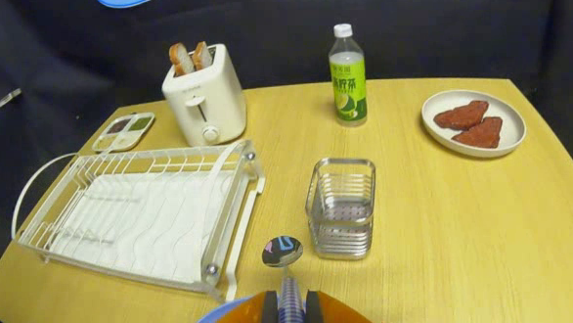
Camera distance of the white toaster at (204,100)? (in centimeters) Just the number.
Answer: 54.7
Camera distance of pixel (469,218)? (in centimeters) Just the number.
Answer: 36.0
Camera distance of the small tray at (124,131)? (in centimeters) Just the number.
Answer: 73.7
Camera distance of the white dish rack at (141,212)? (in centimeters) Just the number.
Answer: 48.5
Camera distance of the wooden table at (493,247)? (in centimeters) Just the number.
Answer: 31.6
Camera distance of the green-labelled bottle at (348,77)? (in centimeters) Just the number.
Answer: 52.0
